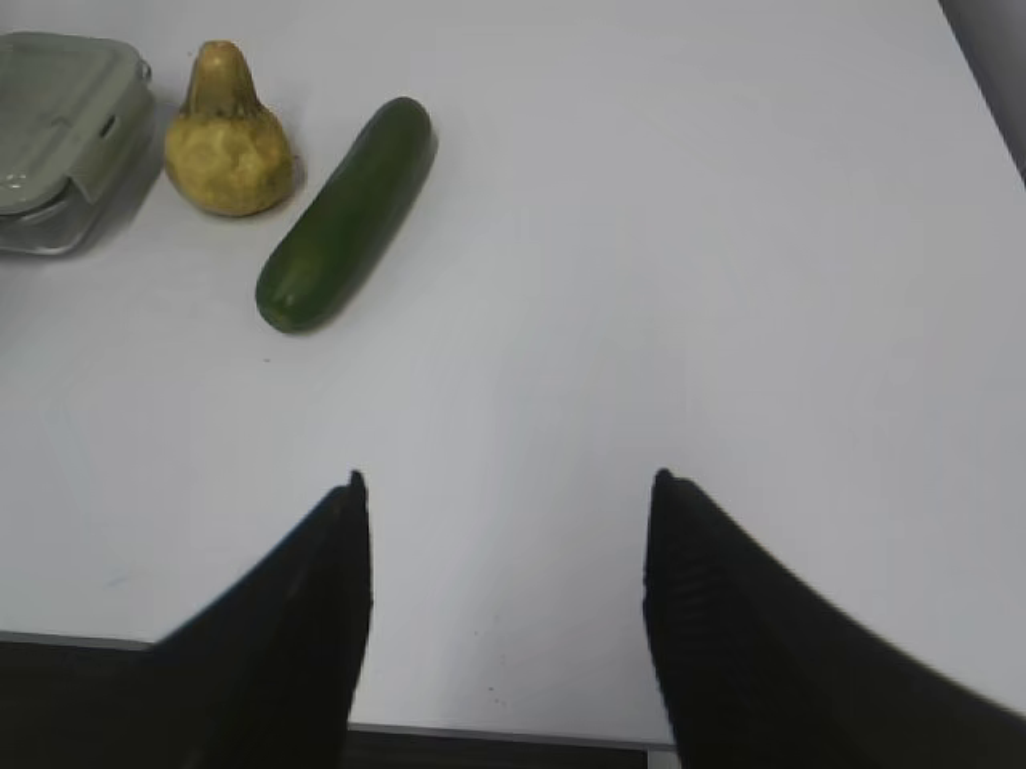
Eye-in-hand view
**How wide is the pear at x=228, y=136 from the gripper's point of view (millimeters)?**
My estimate is 62 millimeters.

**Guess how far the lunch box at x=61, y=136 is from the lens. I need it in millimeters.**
Maybe 409 millimeters.

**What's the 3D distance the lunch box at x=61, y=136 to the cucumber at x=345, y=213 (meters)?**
I'd say 0.151 meters.

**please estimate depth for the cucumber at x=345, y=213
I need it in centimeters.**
Close to 41.0 centimeters.

